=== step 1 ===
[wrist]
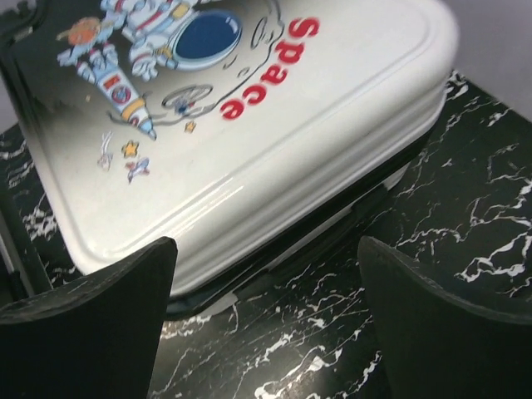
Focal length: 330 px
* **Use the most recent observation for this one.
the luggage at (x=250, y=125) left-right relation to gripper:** left
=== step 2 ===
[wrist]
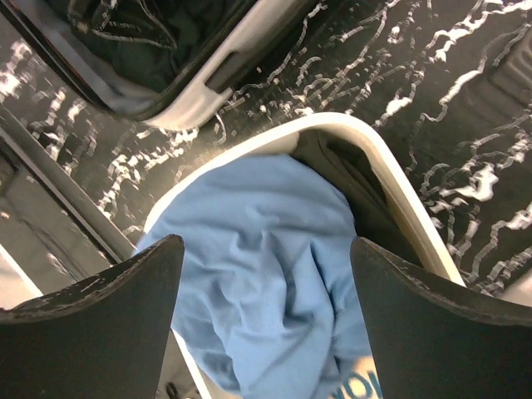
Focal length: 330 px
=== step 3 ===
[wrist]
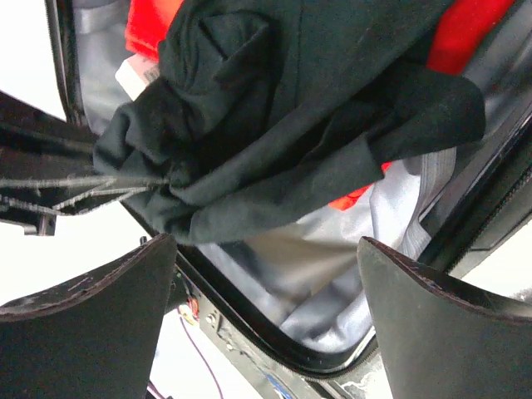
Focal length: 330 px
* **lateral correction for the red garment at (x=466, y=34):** right
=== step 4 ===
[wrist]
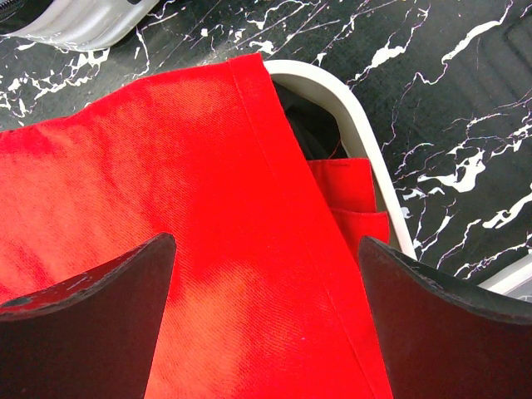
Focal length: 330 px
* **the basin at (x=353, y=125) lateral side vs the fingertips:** right
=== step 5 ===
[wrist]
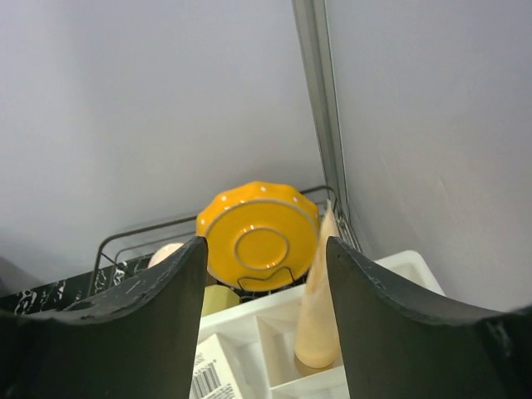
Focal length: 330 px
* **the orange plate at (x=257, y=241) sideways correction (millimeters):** left: 14
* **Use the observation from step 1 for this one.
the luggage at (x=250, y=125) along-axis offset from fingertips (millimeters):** 138
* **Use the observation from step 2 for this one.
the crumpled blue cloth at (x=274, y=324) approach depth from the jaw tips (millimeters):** 9
